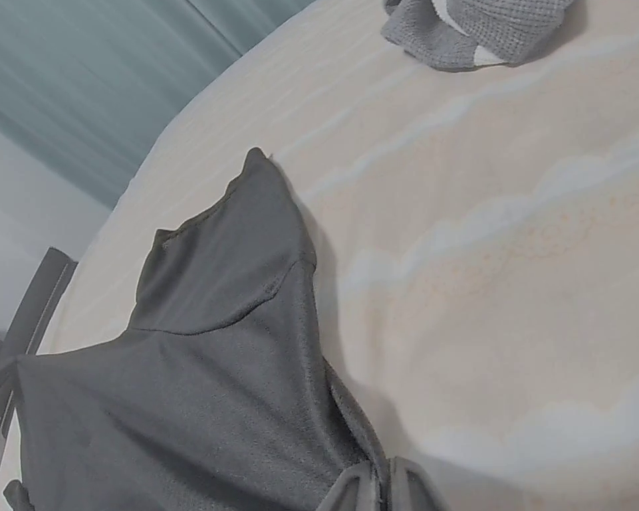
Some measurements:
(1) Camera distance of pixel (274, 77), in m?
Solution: 0.489 metres
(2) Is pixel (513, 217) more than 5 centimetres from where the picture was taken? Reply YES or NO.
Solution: YES
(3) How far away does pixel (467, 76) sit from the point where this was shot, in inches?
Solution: 6.8 inches
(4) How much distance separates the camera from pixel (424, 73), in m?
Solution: 0.202 metres
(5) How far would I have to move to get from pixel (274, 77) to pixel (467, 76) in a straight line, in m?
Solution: 0.387 metres
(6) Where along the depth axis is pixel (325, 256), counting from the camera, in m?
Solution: 0.161 metres
